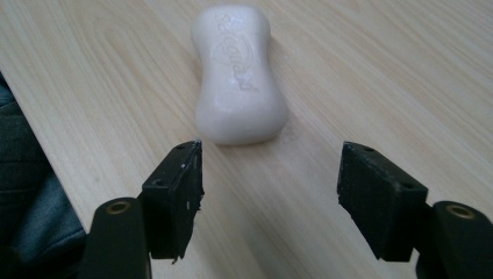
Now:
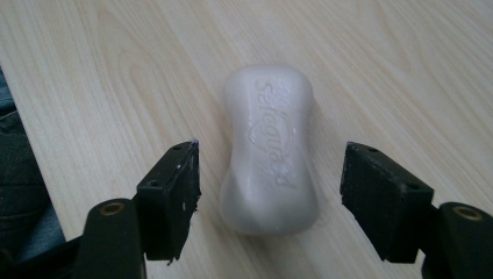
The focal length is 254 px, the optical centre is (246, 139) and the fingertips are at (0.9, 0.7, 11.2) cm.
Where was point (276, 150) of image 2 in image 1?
[238, 63]
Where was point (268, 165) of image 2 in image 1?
[232, 75]
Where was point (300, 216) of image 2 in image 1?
[266, 115]
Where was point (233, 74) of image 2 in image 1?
[195, 18]
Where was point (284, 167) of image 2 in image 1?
[246, 76]
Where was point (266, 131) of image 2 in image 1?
[228, 50]
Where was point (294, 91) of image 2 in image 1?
[250, 18]
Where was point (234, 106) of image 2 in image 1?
[199, 39]
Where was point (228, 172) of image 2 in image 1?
[200, 96]
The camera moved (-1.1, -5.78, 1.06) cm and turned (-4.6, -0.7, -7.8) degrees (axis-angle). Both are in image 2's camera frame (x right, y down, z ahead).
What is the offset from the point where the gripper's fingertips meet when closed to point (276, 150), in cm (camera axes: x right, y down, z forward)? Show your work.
Same point in image 1: (238, 63)
Lens distortion: small
Without the rotation = (238, 63) rotated by (4.6, 0.7, 7.8) degrees = (253, 40)
Shift in y = 40 − 150 = -110 px
Pixels from centre = 40 − 139 = -99 px
Depth = (focal length × move down − pixels from centre × move ahead) / shift = (254 × (-5.78) − (-99) × 1.06) / (-110) = (-1468.12 − (-104.94)) / (-110) = -1363.18 / (-110) = 12.4 cm
Right of the camera = (x − centre x) × depth / focal length = (276 − 246) × 12.4 / 254 = 1.5 cm
Down from the camera = (y − centre y) × depth / focal length = (150 − 139) × 12.4 / 254 = 0.5 cm
Offset = (right, down, depth) − fingertips = (1.5, 0.5, 12.4) − (0.9, 0.7, 11.2) = (0.6, -0.2, 1.2) cm
Between the fingers? maybe
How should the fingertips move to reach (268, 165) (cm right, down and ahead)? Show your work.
Same point in image 1: (232, 75)
Lens distortion: small
Without the rotation = (232, 75) rotated by (4.6, 0.7, 7.8) degrees = (245, 52)
Shift in y = 52 − 165 = -113 px
Pixels from centre = 52 − 139 = -87 px
Depth = (focal length × move down − pixels from centre × move ahead) / shift = (254 × (-5.78) − (-87) × 1.06) / (-113) = (-1468.12 − (-92.22)) / (-113) = -1375.9 / (-113) = 12.2 cm
Right of the camera = (x − centre x) × depth / focal length = (268 − 246) × 12.2 / 254 = 1.1 cm
Down from the camera = (y − centre y) × depth / focal length = (165 − 139) × 12.2 / 254 = 1.2 cm
Offset = (right, down, depth) − fingertips = (1.1, 1.2, 12.2) − (0.9, 0.7, 11.2) = (0.2, 0.5, 1.0) cm
Between the fingers? maybe
